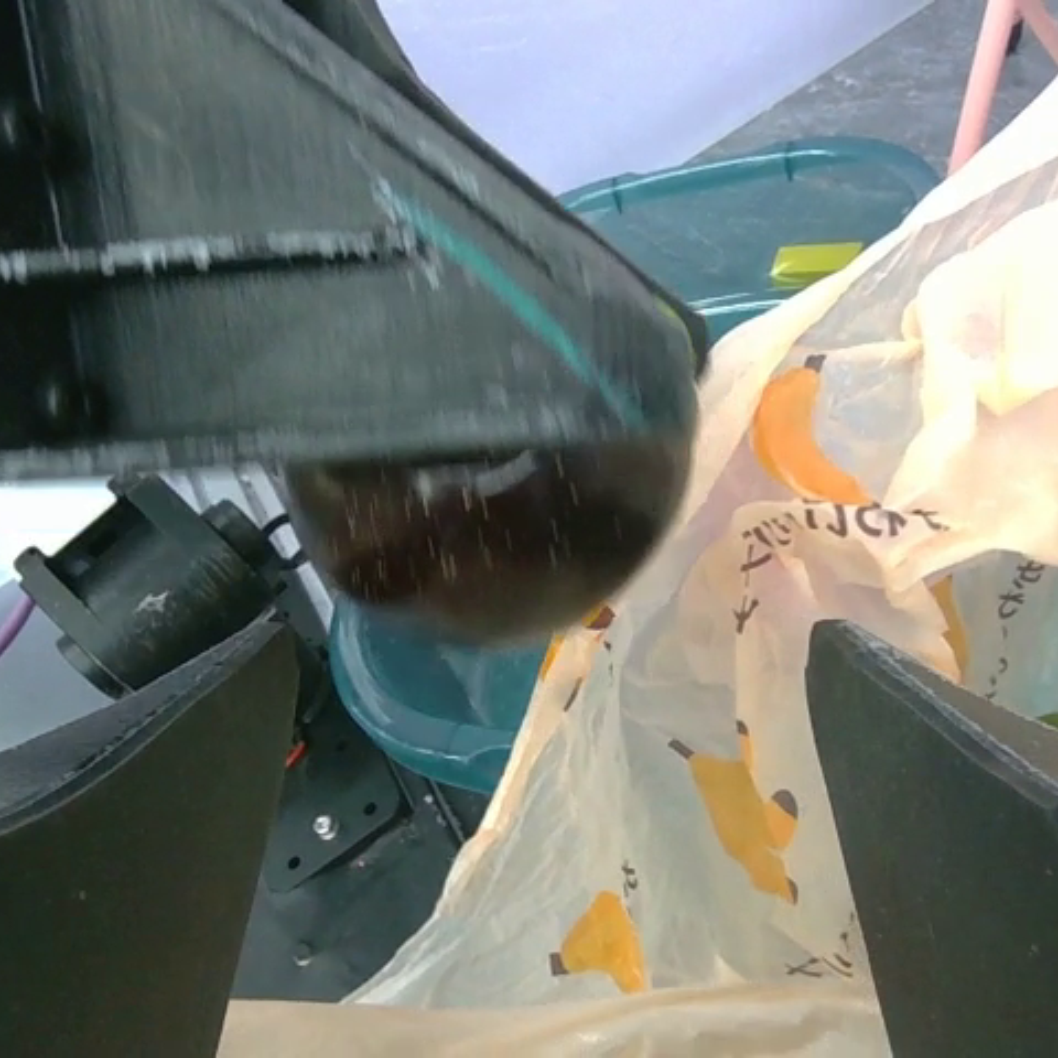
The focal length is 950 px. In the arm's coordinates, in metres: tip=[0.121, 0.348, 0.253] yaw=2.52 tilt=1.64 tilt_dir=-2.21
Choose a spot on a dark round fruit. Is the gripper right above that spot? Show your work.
Dark round fruit: at (497, 541)
Spot straight below the gripper: (552, 641)
Offset right in the picture ≈ 0.001 m
Offset up in the picture ≈ -0.002 m
Picture right, in the arm's axes = (cos(yaw), sin(yaw)) = (cos(2.52), sin(2.52)) = (-0.813, 0.582)
Picture up, in the arm's axes = (-sin(yaw), cos(yaw)) = (-0.582, -0.813)
Move = offset right × picture right + offset up × picture up = 0.001 × (-0.813, 0.582) + (-0.002) × (-0.582, -0.813) = (0.000, 0.002) m
Goal = tip + move = (0.121, 0.348) + (0.000, 0.002) = (0.121, 0.350) m
Distance to move = √(0.000² + 0.002²) = 0.002 m
Lined up (within 0.02 m)? 0.002 < 0.02, so yes
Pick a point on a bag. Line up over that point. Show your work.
Bag: at (884, 364)
Spot straight below the gripper: (552, 641)
Offset right in the picture ≈ 0.068 m
Offset up in the picture ≈ 0.093 m
Picture right, in the arm's axes = (cos(yaw), sin(yaw)) = (cos(2.52), sin(2.52)) = (-0.813, 0.582)
Picture up, in the arm's axes = (-sin(yaw), cos(yaw)) = (-0.582, -0.813)
Move = offset right × picture right + offset up × picture up = 0.068 × (-0.813, 0.582) + 0.093 × (-0.582, -0.813) = (-0.109, -0.036) m
Goal = tip + move = (0.121, 0.348) + (-0.109, -0.036) = (0.012, 0.312) m
Distance to move = √((-0.109)² + (-0.036)²) = 0.115 m
Lined up before moving (within 0.02 m)? 0.115 ≥ 0.02, so no
